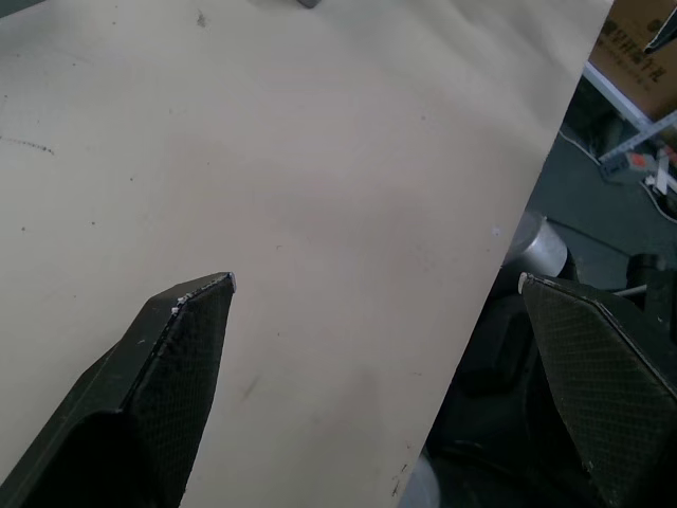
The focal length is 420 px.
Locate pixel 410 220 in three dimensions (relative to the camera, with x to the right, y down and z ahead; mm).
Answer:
(28, -13, 166)

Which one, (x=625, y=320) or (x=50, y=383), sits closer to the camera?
(x=625, y=320)

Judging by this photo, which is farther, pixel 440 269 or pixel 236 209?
pixel 440 269

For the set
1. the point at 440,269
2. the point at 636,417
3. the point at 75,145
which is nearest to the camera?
the point at 636,417

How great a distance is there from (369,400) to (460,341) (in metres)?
0.045

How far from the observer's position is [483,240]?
0.181m

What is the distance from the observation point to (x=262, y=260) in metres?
0.131

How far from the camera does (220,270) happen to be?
0.404ft

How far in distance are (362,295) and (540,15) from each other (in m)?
0.267

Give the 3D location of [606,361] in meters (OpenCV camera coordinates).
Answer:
(0.044, 0.018, 0.069)

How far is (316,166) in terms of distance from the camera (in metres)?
0.156

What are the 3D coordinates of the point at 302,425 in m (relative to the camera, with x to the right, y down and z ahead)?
(-0.010, 0.048, 0.115)

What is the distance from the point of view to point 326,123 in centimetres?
16.6

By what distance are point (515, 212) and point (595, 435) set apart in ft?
0.463

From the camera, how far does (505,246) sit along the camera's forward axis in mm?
185

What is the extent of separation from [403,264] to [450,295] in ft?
0.074

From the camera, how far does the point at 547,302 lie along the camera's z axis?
90 millimetres

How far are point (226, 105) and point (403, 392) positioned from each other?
116mm

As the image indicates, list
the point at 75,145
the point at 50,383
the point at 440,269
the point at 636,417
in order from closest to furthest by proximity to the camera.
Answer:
the point at 636,417, the point at 50,383, the point at 75,145, the point at 440,269

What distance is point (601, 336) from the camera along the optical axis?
0.071 metres

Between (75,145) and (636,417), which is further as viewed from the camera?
(75,145)

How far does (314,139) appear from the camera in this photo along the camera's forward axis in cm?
16.0

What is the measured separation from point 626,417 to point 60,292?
0.122 meters
